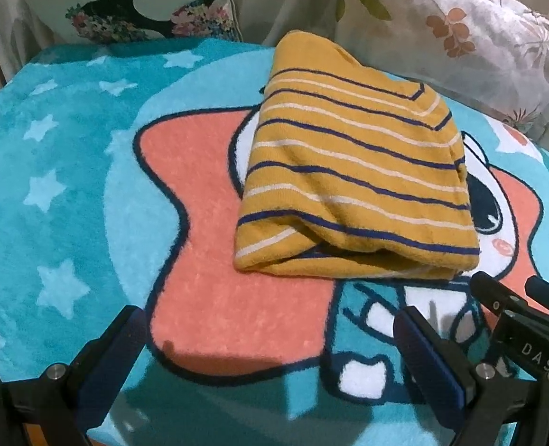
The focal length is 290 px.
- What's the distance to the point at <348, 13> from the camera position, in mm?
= 312
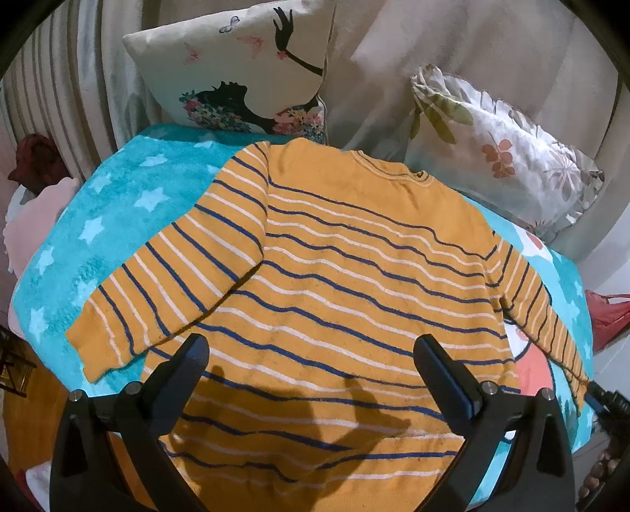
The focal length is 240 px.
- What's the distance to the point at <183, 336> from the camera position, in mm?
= 188
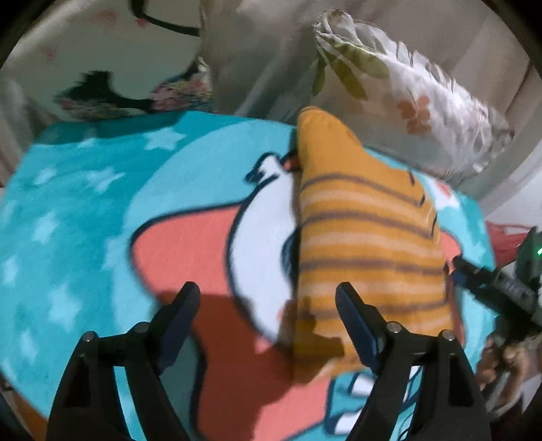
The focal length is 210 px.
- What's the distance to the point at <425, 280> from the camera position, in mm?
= 172
